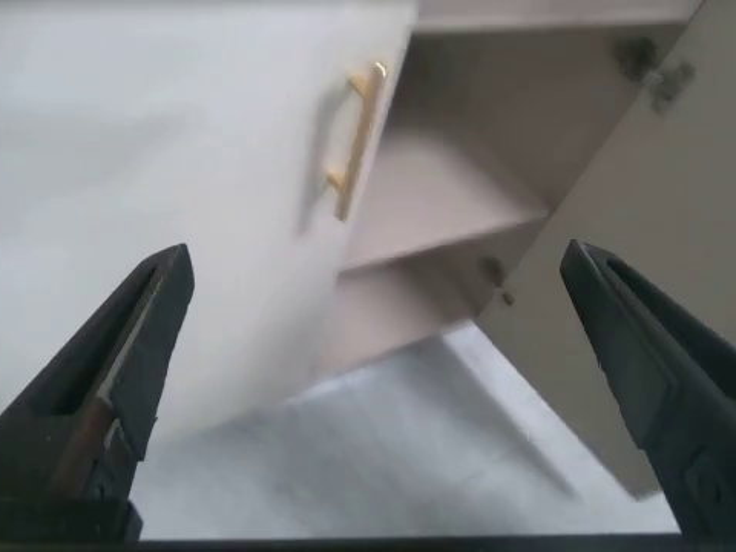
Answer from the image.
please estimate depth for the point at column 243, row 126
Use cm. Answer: 33.5 cm
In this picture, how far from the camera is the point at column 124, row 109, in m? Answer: 0.277 m
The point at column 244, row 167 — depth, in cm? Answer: 36.7 cm
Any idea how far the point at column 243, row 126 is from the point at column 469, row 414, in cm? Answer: 79.4 cm
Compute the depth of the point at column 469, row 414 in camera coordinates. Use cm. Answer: 97.8 cm
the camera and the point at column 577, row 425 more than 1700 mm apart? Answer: no
